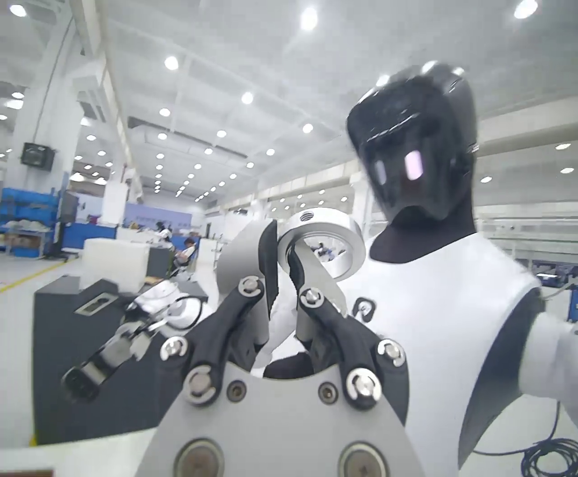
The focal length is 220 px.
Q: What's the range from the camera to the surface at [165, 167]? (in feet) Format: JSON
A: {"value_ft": 25.4}
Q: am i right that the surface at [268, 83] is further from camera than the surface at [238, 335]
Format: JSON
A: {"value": true}
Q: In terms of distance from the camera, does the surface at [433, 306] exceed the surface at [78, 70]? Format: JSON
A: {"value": false}
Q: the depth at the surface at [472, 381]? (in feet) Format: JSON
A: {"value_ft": 0.7}
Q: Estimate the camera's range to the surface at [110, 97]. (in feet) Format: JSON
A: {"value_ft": 16.5}
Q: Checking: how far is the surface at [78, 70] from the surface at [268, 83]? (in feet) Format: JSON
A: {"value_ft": 13.2}
